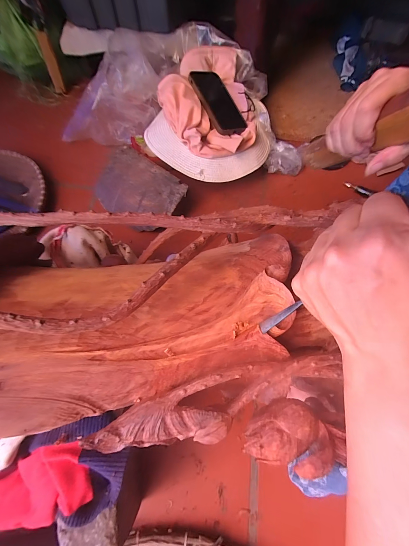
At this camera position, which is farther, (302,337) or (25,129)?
(25,129)

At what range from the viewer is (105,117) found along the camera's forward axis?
60.9 centimetres

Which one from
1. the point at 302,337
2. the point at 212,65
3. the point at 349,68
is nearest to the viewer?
the point at 302,337

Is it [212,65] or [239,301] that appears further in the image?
[212,65]

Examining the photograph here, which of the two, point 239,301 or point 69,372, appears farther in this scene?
point 239,301

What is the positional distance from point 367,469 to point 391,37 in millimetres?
651

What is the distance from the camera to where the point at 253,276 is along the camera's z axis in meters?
0.26

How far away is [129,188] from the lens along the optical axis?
0.54m

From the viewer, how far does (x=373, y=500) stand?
13.7 centimetres

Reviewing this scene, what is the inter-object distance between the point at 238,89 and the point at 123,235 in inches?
16.99

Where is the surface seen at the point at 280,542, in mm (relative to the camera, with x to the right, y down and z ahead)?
(109, 385, 354)

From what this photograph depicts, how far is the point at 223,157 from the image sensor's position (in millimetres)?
543

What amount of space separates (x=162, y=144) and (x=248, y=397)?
20.74 inches

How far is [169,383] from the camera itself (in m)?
0.21

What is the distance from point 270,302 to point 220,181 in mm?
383

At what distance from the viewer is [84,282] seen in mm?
217

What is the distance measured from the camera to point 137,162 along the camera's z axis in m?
0.54

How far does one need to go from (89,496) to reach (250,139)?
63.1cm

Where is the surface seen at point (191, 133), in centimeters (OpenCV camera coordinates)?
(-2.6, -28.1, 50.0)

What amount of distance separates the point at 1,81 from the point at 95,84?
1.130 feet

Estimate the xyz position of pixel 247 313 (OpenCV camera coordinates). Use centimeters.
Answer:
(4.1, 3.8, 23.6)

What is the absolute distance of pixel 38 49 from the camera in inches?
25.11

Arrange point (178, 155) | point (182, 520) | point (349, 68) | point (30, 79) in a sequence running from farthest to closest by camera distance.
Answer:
point (349, 68) → point (30, 79) → point (178, 155) → point (182, 520)
